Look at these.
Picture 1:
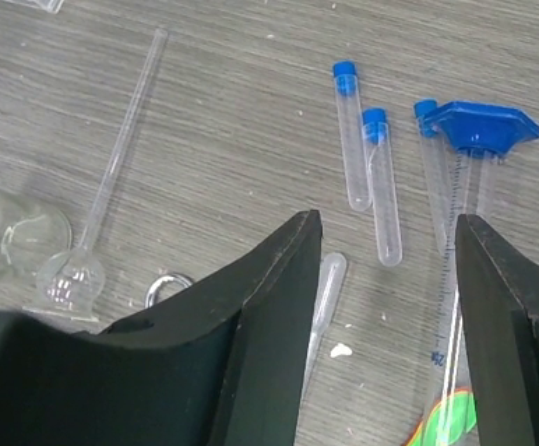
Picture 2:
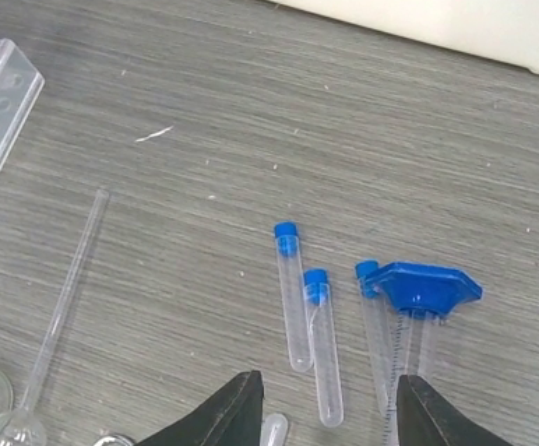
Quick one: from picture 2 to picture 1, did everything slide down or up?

up

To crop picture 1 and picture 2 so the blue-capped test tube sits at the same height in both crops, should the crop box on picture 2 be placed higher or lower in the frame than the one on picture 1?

lower

